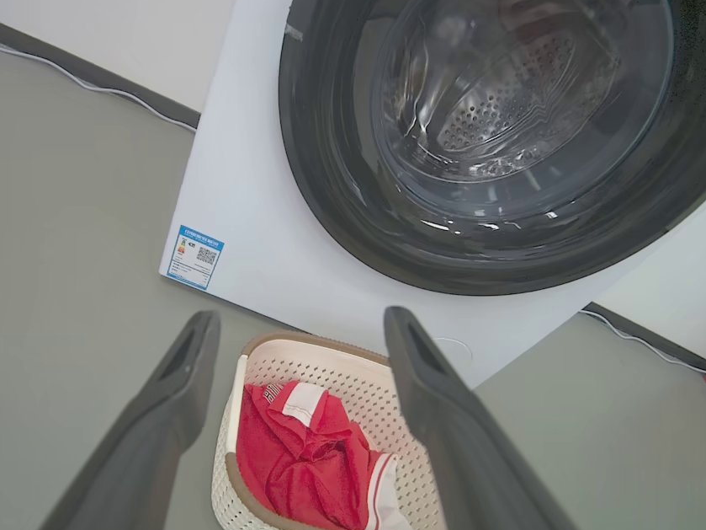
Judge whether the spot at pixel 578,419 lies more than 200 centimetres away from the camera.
No.

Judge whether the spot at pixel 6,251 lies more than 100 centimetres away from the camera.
No.

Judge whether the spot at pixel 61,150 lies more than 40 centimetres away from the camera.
Yes.

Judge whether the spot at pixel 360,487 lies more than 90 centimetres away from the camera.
No.

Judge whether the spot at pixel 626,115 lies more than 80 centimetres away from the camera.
No.

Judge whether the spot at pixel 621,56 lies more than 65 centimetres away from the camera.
No.

